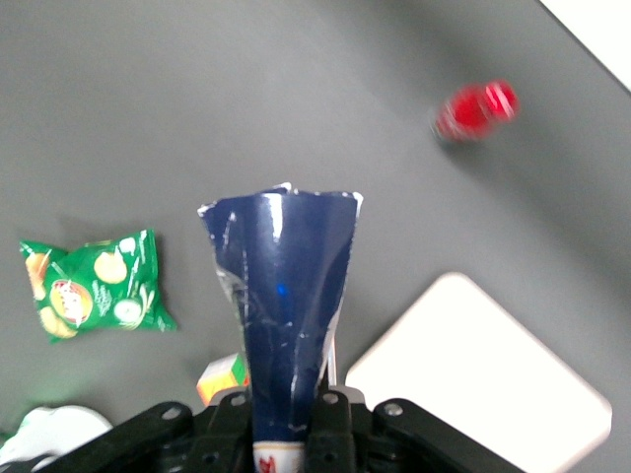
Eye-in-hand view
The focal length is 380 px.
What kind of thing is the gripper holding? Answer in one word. Package
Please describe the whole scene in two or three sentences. A black gripper at the bottom of the view is holding a shiny navy package above a gray surface. A green snack bag lies to the left, with part of a colorful cube and a white object near the bottom edge. On the right are a blurry red bottle-like object and a plain white rectangle with rounded corners.
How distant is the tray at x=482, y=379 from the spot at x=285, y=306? 45.2cm
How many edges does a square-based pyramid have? A square-based pyramid has eight edges.
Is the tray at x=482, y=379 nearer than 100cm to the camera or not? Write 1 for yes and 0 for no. 1
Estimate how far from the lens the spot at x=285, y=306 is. 10.6cm
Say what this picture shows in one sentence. It shows a gray surface seen from above a gripper, with several colorful items and a white rounded rectangle on it.
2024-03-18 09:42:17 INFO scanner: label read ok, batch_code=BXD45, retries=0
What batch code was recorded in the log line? The recorded batch code is BXD45.
